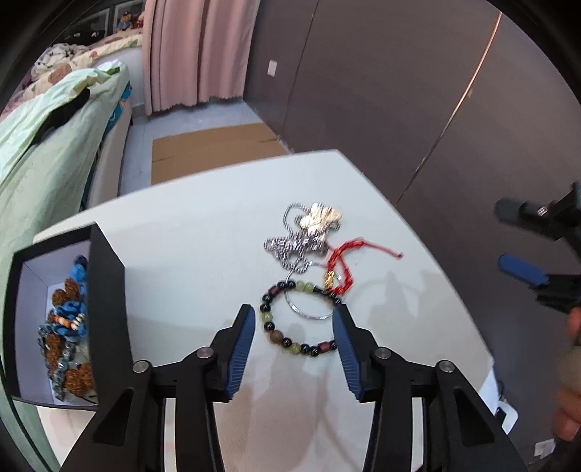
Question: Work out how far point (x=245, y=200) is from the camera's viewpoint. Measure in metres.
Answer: 0.215 m

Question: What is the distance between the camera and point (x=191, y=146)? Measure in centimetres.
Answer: 95.5 cm

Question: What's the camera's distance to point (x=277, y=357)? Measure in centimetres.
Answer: 14.4 cm

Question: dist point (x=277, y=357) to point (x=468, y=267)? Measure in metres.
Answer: 0.558 m

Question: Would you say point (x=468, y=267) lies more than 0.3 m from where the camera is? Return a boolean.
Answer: true

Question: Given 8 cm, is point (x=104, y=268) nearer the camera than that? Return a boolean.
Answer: false

